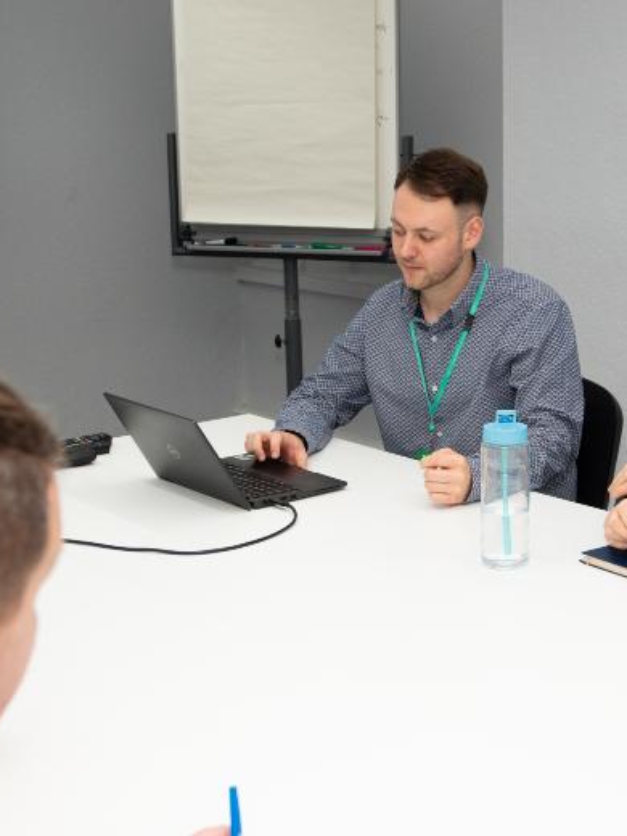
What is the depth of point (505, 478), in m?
1.98
